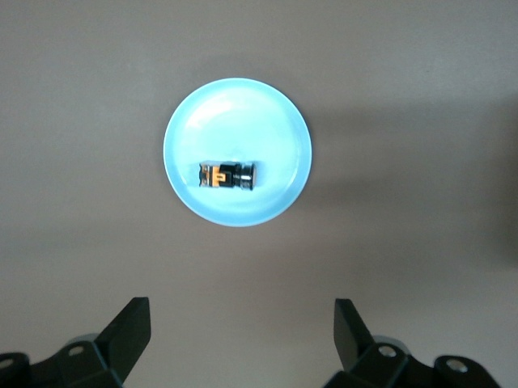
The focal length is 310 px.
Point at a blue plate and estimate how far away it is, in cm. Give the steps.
Pixel: (241, 120)
Edge pixels: (163, 152), (311, 152)
Size in pixels = 311 - 163 = 148 px
Physical size ~ 18.4 cm
Depth = focal length * physical size / size in pixels = 310 * 18.4 / 148 = 38.5 cm
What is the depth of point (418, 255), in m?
0.452
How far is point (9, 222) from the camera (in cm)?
43.3
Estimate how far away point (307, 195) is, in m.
0.427
